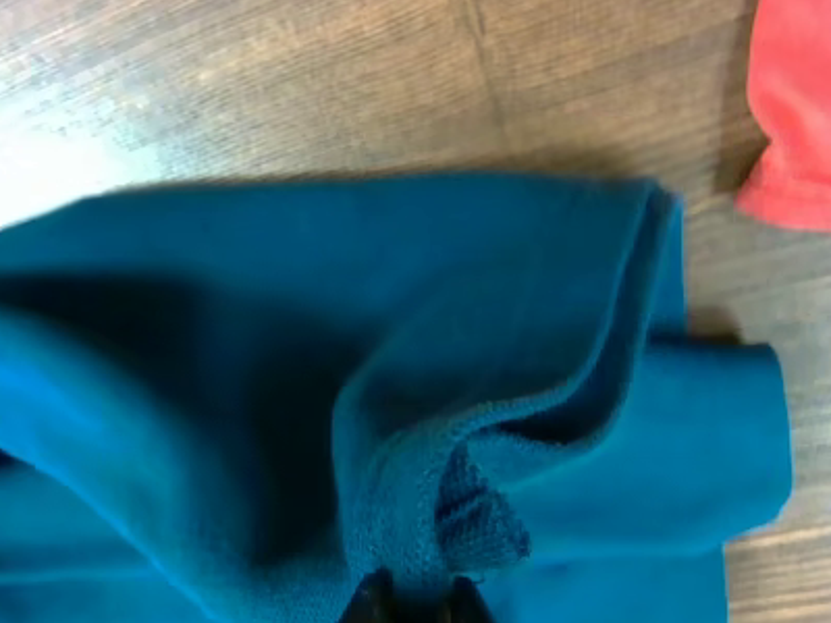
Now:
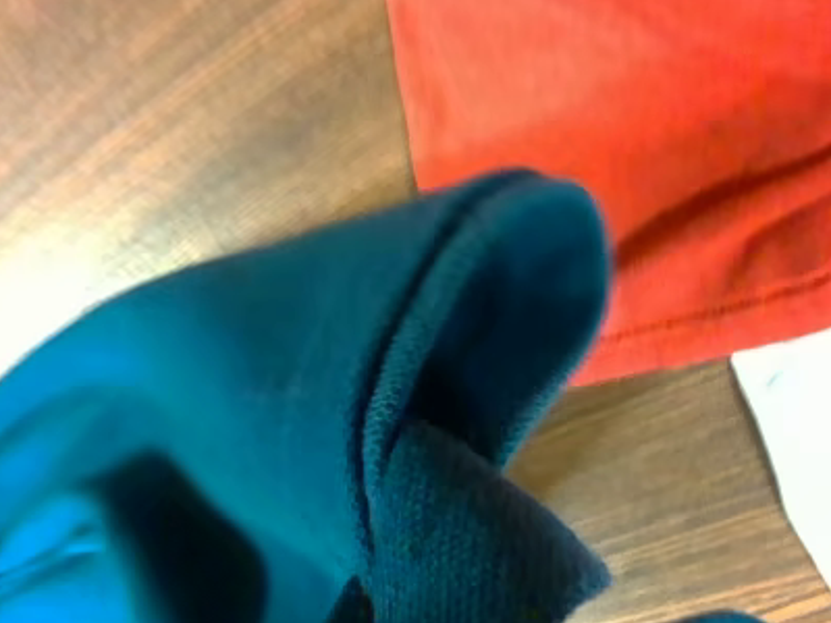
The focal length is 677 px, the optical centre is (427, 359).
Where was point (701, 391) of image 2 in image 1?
out of view
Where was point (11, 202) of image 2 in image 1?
out of view
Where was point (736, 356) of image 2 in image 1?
out of view
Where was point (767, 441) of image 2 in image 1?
out of view
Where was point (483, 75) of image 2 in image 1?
out of view
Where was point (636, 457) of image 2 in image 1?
out of view
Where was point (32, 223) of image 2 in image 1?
out of view
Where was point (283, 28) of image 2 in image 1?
out of view
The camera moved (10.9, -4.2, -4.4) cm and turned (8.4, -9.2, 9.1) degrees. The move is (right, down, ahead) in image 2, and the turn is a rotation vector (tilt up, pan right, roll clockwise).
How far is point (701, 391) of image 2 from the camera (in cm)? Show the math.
Same point in image 1: out of view, so can't triangulate
Depth by eye ≈ 21.9 cm
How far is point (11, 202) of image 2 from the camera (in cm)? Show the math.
Same point in image 1: out of view, so can't triangulate
Depth by eye ≈ 27.8 cm
